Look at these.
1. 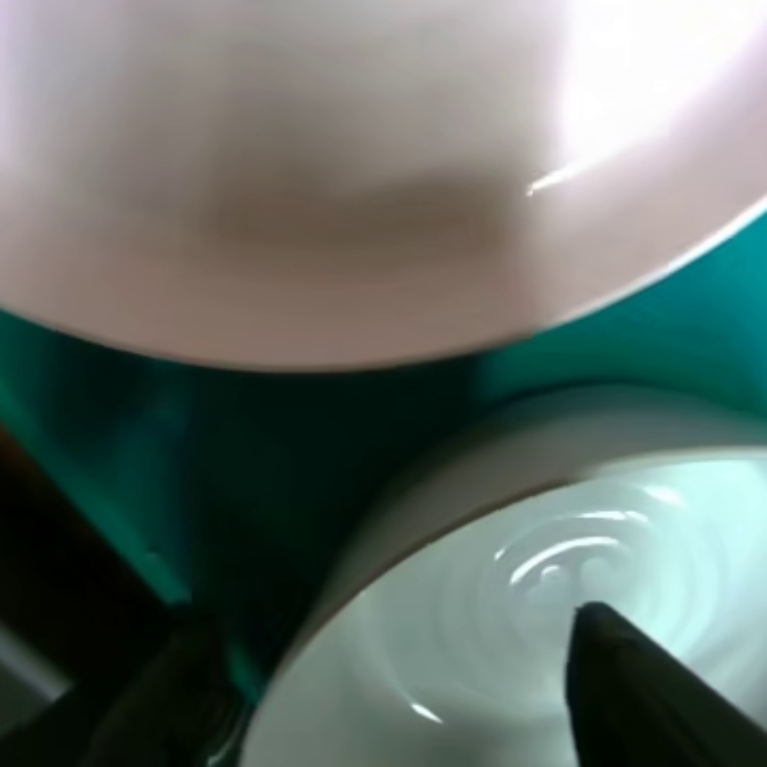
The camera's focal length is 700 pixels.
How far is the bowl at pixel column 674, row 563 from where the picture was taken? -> 5.2 inches
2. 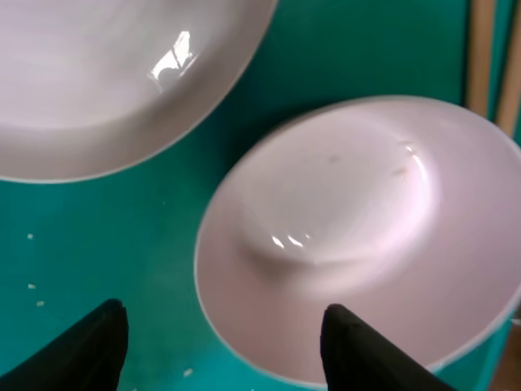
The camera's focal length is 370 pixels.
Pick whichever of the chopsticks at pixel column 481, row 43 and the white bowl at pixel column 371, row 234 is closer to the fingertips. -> The white bowl
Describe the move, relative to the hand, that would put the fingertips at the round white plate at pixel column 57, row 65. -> Left 2.6 inches, up 2.1 inches and forward 3.2 inches
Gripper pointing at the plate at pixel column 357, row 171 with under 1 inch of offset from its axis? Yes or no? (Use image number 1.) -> No
